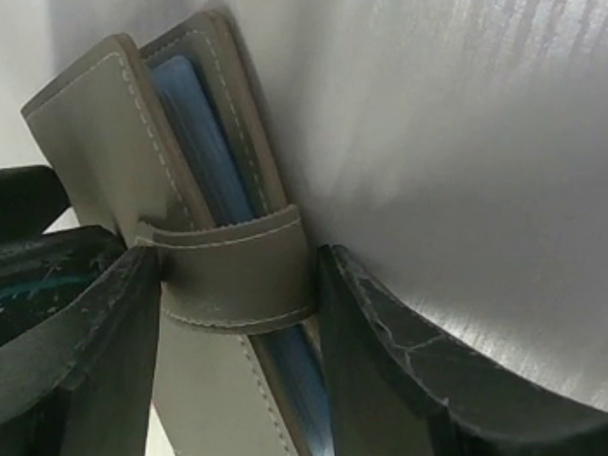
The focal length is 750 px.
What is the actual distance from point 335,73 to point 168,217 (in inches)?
1.83

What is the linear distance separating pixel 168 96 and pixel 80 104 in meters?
0.024

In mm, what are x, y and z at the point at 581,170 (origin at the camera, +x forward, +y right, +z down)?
(111, 40, -8)

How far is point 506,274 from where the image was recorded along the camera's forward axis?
0.418ft

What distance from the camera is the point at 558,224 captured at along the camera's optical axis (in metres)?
0.117

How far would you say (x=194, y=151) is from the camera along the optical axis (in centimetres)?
15.1

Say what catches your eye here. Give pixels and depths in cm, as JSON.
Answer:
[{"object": "tab strap", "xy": [250, 271], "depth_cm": 14.6}]

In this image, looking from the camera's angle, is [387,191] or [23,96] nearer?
[387,191]

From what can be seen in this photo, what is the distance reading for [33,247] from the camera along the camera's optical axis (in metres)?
0.162

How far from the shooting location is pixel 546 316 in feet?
0.413

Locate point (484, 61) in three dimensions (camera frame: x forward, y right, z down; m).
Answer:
(0.113, 0.027, -0.025)

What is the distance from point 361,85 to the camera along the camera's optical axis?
130 mm

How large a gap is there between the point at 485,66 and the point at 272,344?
2.91 inches

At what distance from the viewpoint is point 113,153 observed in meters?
0.160

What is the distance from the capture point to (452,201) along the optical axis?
128 millimetres

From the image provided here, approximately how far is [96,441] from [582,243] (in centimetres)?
7.5

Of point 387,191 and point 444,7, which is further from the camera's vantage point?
point 387,191

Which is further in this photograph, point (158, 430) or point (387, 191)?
point (158, 430)
